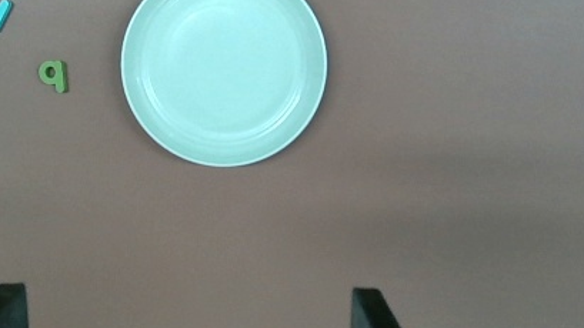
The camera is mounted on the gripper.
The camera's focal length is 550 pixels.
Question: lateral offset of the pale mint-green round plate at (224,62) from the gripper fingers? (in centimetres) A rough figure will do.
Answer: right 1

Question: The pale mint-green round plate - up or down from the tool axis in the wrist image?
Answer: up

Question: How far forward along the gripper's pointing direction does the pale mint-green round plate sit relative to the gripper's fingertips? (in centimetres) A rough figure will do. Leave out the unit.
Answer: 40

